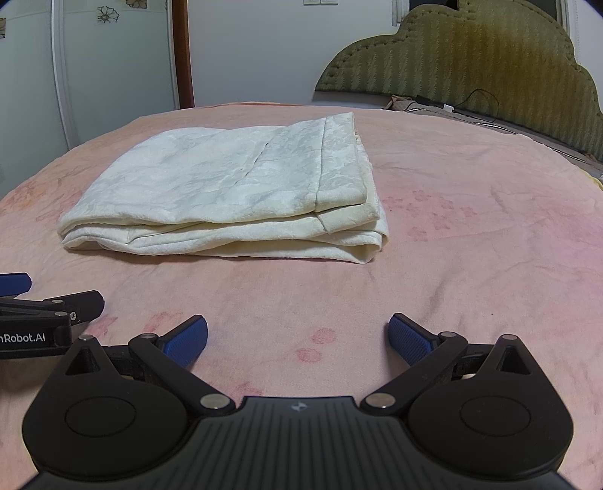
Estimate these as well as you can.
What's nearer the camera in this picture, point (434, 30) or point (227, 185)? Point (227, 185).
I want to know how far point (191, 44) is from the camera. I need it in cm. 121.7 cm.
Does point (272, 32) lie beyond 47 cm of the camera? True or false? True.
